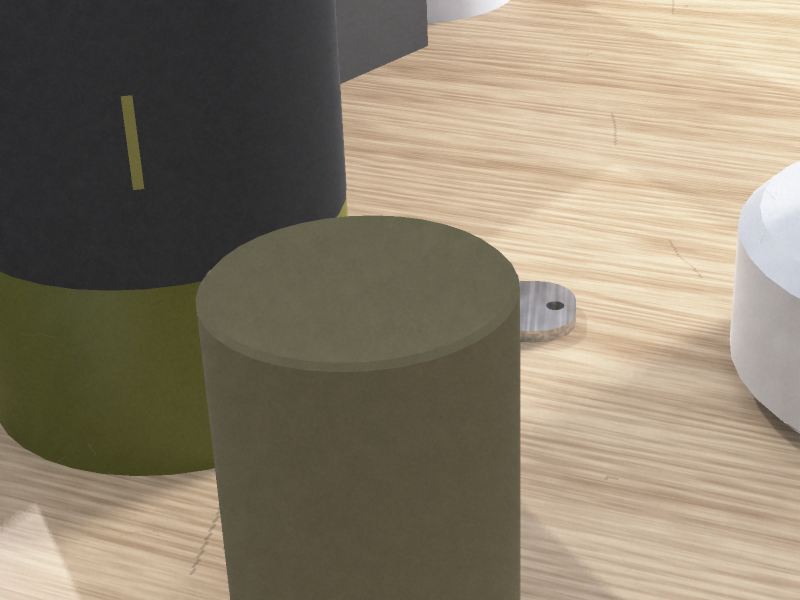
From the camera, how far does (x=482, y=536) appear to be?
17.9 cm

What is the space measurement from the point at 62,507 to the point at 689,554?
114 mm

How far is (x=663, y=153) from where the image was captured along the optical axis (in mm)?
418

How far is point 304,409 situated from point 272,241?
1.19 inches

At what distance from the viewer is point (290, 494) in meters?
0.171

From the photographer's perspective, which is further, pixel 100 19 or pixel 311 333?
pixel 100 19

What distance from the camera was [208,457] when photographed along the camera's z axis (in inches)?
11.55

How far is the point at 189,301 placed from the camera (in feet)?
0.909

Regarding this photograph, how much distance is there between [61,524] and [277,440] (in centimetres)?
12.5

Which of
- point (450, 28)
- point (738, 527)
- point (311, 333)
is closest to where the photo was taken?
point (311, 333)

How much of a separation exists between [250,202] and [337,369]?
117 mm

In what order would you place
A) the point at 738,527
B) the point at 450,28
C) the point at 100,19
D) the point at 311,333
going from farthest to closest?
the point at 450,28 > the point at 738,527 > the point at 100,19 > the point at 311,333

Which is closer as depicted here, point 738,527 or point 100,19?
point 100,19

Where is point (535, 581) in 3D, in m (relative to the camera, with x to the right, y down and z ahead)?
(0.023, 0.048, 0.262)

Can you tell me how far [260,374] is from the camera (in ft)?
0.541

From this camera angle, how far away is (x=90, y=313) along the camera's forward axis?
27.7 centimetres

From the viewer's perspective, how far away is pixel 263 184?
0.901 feet

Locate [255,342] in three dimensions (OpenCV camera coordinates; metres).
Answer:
(-0.016, 0.005, 0.166)

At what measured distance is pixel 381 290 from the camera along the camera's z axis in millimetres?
175

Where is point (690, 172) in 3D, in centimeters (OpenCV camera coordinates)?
(7.6, -3.3, 40.6)

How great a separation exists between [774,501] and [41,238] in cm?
13.9

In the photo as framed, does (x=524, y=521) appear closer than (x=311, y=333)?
No

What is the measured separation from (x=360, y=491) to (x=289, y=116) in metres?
0.119
